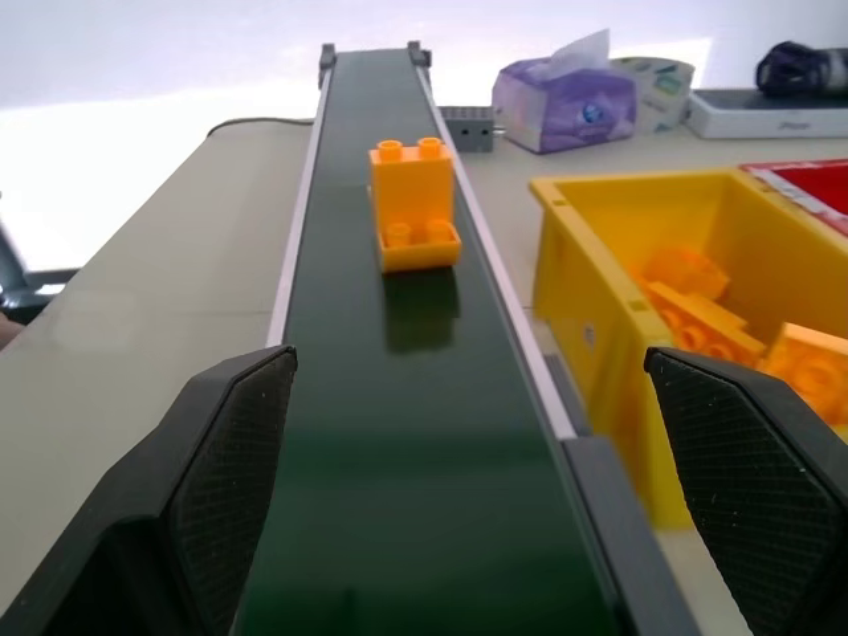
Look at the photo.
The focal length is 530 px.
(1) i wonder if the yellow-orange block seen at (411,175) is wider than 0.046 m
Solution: no
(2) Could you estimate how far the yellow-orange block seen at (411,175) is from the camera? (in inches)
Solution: Its depth is about 7.7 in.
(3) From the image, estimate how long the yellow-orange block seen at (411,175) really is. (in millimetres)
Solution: 46 mm or so.
